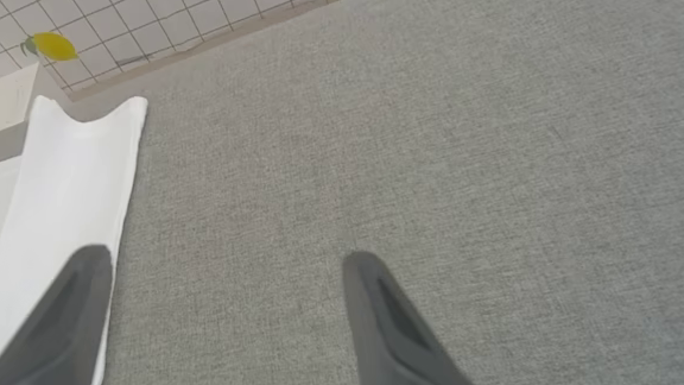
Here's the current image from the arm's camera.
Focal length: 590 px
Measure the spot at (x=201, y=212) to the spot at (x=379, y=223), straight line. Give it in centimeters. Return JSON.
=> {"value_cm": 8.4}
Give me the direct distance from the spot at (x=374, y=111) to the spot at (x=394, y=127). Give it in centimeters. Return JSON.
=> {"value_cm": 1.6}
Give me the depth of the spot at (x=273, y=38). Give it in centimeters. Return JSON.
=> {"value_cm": 36.3}
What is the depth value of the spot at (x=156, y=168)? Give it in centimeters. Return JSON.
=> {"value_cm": 30.0}
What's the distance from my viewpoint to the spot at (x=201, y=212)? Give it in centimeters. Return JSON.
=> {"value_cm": 27.2}
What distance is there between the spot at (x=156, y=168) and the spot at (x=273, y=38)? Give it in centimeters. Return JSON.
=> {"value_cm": 11.7}
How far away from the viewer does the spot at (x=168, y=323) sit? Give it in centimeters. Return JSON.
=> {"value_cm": 23.6}
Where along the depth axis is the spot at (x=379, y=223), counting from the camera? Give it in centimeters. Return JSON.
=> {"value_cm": 24.5}
